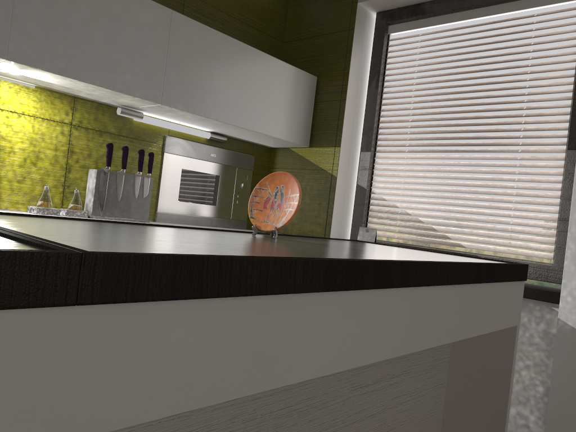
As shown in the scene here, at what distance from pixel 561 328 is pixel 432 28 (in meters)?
11.1

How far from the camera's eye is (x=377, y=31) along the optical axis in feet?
9.79

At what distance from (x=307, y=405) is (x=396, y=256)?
15.9 inches

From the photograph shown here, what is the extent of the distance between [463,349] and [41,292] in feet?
4.97

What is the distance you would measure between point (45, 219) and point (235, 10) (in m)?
2.27

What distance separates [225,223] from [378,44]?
4.61 ft

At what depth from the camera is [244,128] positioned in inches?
104

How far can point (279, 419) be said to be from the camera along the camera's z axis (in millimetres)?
1070

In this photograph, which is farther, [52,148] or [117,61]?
[52,148]

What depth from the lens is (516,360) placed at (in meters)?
2.18

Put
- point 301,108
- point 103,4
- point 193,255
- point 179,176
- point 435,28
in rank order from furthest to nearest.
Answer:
point 435,28, point 301,108, point 179,176, point 103,4, point 193,255

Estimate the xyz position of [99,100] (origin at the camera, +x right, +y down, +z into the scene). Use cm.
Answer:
(-88, -54, 232)

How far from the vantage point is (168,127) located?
2.65 metres

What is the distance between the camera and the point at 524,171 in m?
2.41

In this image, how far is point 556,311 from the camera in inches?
82.2

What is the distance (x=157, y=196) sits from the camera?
105 inches

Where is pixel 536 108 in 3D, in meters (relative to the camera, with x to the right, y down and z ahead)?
(1.19, -0.51, 2.38)

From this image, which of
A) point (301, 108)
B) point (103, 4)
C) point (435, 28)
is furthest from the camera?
point (435, 28)

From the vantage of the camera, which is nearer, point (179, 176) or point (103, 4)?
point (103, 4)

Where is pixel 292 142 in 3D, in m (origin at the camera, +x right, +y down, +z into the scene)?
(0.02, -0.43, 2.93)

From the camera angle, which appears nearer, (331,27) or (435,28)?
(331,27)

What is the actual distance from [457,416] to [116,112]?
2.00 metres

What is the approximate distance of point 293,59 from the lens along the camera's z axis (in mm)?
3203
